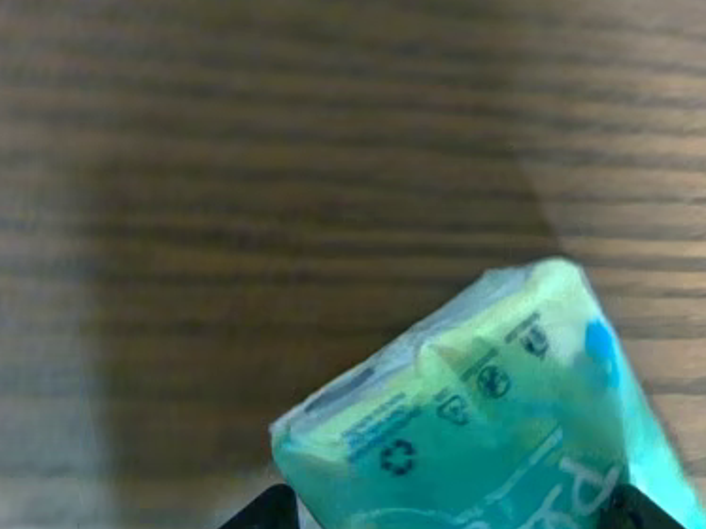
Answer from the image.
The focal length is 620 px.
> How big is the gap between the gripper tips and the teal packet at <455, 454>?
17mm
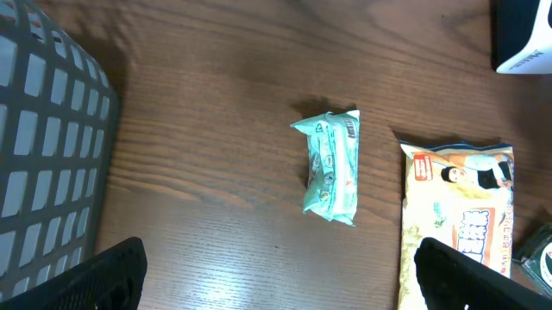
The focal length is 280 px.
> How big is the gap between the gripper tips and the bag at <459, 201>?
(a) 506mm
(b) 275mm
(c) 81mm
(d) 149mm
b
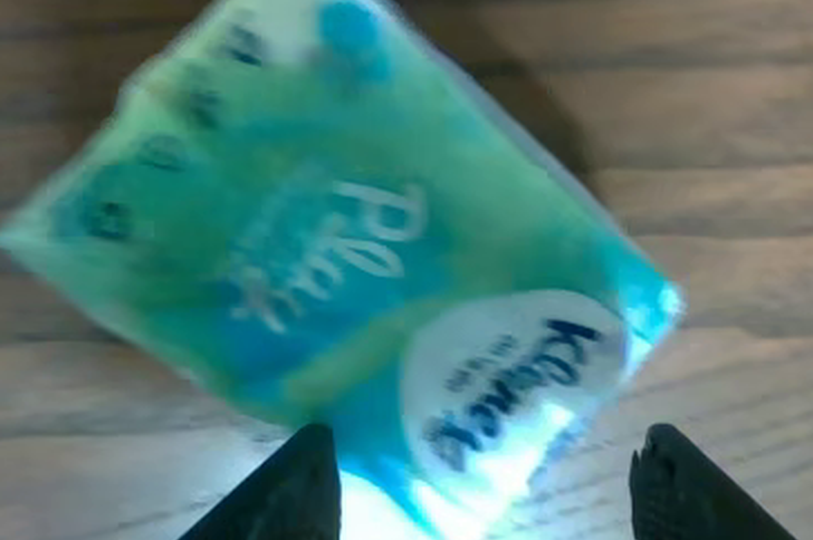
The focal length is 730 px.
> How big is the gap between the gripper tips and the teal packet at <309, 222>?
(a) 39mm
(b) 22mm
a
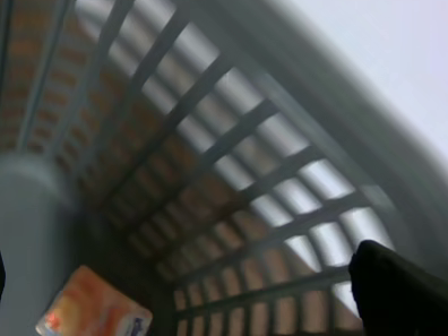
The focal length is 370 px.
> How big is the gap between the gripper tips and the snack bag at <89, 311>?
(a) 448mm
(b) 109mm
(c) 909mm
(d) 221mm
d
